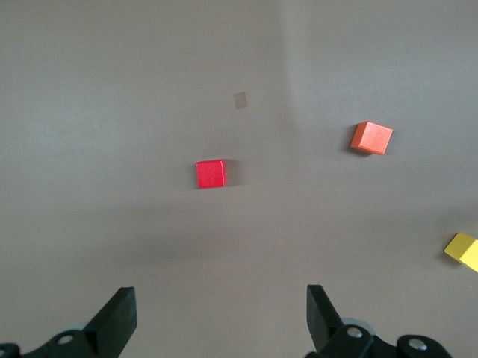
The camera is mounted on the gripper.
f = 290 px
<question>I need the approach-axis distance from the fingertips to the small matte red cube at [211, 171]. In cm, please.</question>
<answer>38.4 centimeters</answer>
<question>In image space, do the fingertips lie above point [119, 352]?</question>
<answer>Yes</answer>
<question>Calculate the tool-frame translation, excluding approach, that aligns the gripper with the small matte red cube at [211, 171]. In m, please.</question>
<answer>Left: 0.046 meters, up: 0.050 meters</answer>
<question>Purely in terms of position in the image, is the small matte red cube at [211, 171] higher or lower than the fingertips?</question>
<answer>Higher</answer>
